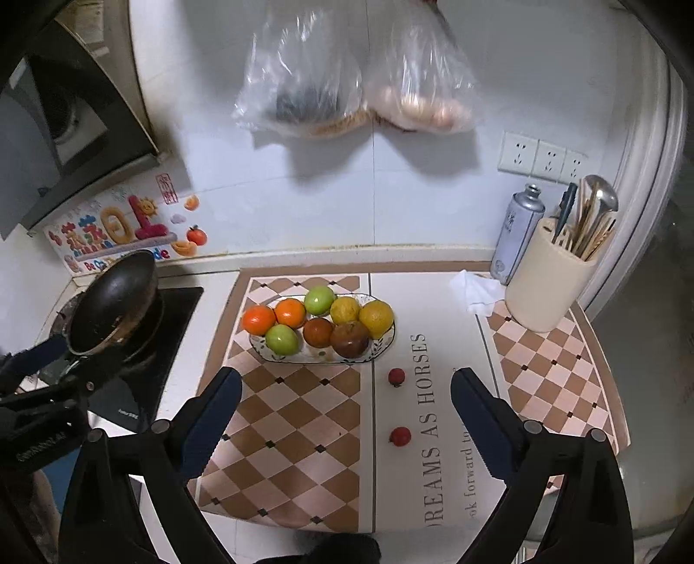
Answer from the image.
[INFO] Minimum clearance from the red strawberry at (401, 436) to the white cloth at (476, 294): 11.3 in
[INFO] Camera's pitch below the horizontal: 45 deg
